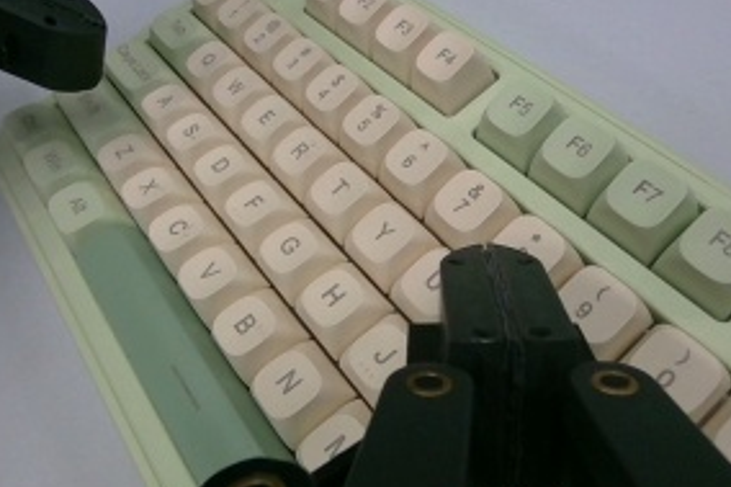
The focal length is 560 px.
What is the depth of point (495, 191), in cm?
12.9
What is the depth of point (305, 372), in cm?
12.0
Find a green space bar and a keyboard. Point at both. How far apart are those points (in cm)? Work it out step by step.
Green space bar: at (214, 423), depth ≈ 11.8 cm
Keyboard: at (315, 140), depth ≈ 15.2 cm
Offset in the image plane ≈ 6.9 cm
Depth offset = 15.2 − 11.8 = 3.4 cm
Straight-line distance = √(offset in the image plane² + depth offset²) = √(6.9² + 3.4²) = 7.7 cm
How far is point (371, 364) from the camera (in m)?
0.118
